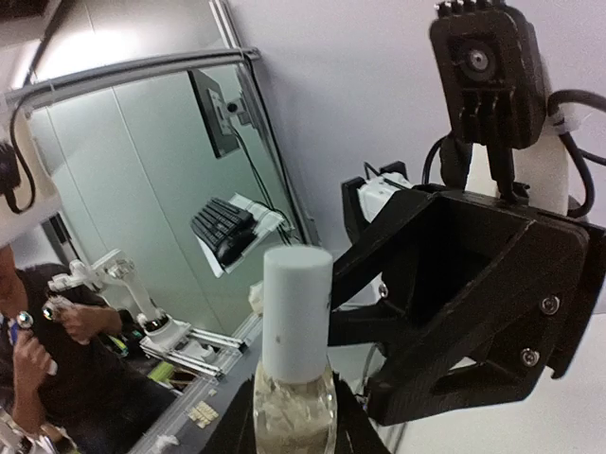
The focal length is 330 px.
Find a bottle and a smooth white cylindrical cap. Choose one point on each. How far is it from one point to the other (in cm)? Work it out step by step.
Bottle: pixel (295, 396), depth ≈ 7.0 cm
Smooth white cylindrical cap: pixel (297, 271), depth ≈ 6.6 cm
Difference across the image ≈ 3.1 cm
Depth difference = 7.0 - 6.6 = 0.4 cm
Total distance = sqrt(difference across the image^2 + depth difference^2) = sqrt(3.1^2 + 0.4^2) = 3.1 cm
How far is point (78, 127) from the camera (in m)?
1.860
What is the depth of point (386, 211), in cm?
13.2
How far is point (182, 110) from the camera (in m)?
1.356
